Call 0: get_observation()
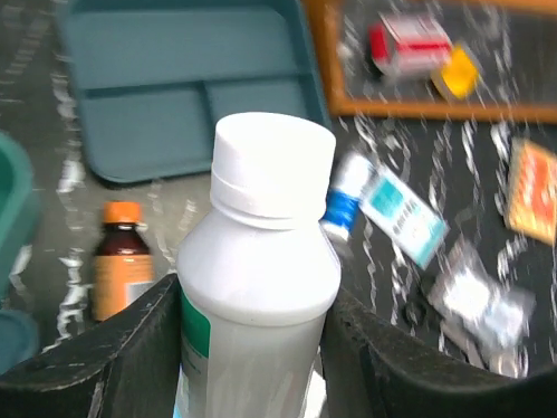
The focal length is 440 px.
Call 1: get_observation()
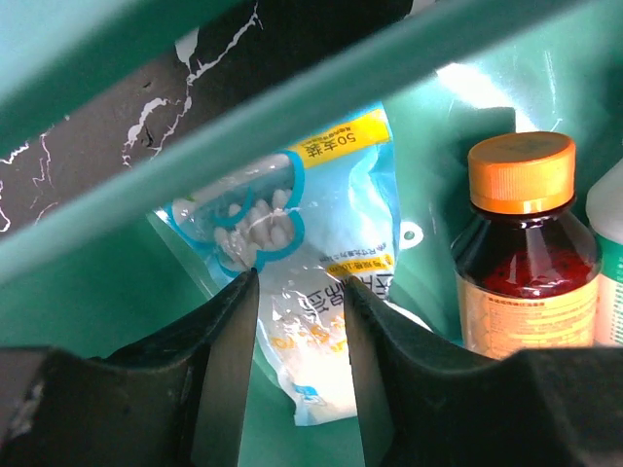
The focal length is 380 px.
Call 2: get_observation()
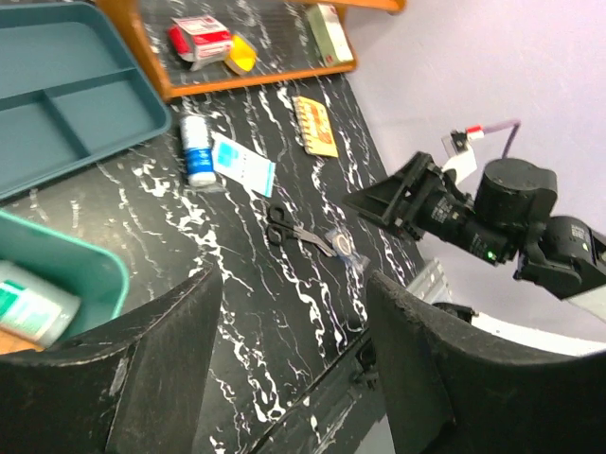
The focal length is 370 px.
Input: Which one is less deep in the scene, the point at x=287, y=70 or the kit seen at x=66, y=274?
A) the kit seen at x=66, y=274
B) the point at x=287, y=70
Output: A
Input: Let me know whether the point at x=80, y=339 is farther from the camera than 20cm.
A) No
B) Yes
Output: A
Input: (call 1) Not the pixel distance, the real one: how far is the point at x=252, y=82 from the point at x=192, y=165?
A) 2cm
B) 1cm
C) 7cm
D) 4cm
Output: D
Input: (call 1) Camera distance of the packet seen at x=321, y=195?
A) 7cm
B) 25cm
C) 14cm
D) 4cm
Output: C
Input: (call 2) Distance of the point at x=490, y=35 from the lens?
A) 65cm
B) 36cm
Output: A
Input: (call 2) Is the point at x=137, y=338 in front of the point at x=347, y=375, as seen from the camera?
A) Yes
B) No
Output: A
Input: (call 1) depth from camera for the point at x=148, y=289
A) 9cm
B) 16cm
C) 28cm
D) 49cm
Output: B
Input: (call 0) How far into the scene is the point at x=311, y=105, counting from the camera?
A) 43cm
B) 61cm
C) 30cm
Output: A
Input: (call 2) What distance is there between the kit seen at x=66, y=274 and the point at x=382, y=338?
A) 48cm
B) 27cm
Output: B
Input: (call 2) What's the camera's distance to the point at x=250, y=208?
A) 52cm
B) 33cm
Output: A
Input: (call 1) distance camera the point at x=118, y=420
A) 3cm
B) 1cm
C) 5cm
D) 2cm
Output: C
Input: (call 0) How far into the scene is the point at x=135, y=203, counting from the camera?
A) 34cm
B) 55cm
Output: A
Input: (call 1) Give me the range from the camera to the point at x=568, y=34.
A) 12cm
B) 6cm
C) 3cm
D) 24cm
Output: A
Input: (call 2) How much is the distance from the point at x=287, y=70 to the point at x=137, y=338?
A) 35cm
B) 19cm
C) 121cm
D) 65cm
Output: D
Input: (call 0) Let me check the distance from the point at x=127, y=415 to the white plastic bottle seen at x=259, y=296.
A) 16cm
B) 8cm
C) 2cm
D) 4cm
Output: D
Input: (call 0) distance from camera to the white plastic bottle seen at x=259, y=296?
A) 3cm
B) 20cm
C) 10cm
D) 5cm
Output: C
